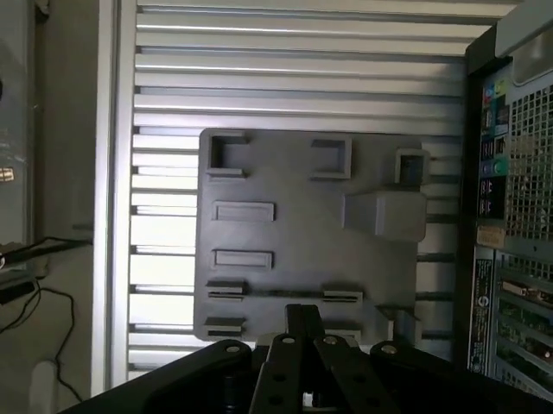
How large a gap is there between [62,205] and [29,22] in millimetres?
595

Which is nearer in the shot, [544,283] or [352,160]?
[544,283]

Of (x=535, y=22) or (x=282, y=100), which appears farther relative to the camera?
(x=282, y=100)

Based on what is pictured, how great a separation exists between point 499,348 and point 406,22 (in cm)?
32.3

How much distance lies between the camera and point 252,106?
13.31 inches

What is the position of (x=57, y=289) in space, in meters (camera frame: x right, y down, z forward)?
(-0.781, 0.281, 1.204)

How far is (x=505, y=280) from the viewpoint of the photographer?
0.968 feet

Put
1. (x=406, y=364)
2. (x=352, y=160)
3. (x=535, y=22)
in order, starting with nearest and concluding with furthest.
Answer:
(x=406, y=364)
(x=535, y=22)
(x=352, y=160)

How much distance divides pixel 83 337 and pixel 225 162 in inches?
47.03

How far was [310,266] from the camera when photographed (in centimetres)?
33.2

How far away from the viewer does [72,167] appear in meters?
1.153

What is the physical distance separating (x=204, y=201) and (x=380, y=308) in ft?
0.663

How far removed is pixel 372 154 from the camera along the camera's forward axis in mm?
331

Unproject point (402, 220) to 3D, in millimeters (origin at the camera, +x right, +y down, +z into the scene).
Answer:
(72, 5, 195)

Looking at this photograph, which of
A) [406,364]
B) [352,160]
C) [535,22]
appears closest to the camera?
[406,364]

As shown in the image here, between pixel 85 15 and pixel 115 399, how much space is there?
1438 mm

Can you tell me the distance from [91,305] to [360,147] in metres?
1.216

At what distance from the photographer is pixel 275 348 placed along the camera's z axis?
0.102 m

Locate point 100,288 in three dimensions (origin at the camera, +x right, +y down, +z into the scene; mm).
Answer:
(-175, 78, 338)

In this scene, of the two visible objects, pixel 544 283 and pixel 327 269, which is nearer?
pixel 544 283

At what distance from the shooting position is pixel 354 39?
1.107 feet

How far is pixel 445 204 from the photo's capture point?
0.339 m

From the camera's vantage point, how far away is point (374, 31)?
0.337 m
